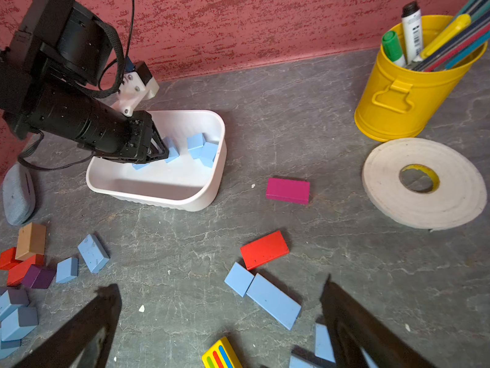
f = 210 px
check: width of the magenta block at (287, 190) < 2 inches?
Yep.
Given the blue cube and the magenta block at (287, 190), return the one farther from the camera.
The blue cube.
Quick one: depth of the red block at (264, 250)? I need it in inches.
11 inches.
